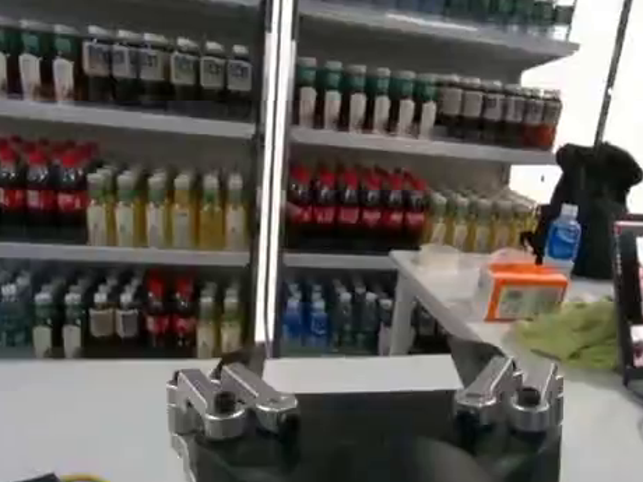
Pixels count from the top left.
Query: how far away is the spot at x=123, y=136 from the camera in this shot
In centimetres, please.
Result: The spot at x=123, y=136 sits about 155.6 cm away.
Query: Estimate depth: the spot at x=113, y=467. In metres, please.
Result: 0.416 m, roughly.
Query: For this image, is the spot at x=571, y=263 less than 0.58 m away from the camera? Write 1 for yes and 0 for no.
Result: 0
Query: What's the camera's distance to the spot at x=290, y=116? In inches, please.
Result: Depth: 47.0 in.
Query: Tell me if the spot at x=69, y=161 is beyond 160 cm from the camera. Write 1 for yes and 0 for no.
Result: 0
